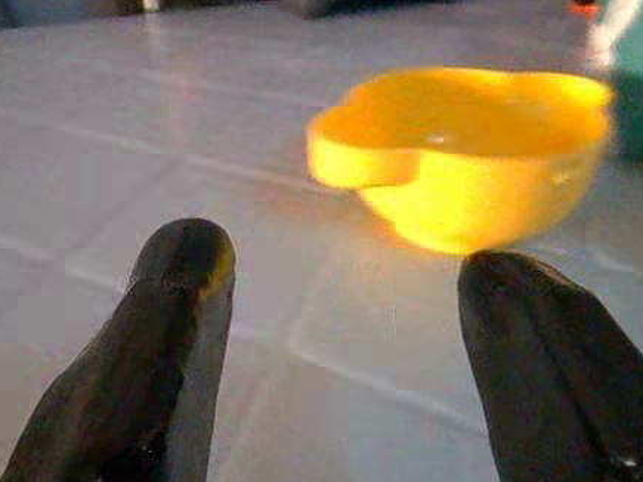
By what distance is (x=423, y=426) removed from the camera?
6.94 inches

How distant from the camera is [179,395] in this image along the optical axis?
0.07 meters

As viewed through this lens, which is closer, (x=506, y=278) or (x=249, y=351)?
(x=506, y=278)

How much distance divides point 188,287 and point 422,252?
17.9cm

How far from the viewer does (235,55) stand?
1.600 feet

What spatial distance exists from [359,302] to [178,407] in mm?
161

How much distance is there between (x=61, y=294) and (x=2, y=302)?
0.072 feet

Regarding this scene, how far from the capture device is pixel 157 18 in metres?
0.60

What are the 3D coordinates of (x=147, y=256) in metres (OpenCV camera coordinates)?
(-0.027, 0.002, 0.091)

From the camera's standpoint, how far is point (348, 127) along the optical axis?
25.6cm

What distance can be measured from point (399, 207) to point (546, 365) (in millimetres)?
162

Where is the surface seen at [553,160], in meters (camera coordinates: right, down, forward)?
(0.080, -0.028, 0.208)

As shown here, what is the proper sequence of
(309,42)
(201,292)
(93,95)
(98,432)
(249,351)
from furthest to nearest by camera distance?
1. (309,42)
2. (93,95)
3. (249,351)
4. (201,292)
5. (98,432)

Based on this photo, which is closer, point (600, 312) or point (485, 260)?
point (600, 312)

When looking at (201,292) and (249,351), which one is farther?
(249,351)

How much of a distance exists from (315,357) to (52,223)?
149 mm

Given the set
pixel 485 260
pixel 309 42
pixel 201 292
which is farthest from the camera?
pixel 309 42

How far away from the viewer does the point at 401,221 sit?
9.56 inches

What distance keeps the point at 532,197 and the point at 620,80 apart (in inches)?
5.24

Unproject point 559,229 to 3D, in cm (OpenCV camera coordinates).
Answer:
(10.3, -0.5, 26.3)

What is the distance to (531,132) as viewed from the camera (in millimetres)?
288

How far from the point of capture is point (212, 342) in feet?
0.28

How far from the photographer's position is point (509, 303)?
0.09 meters
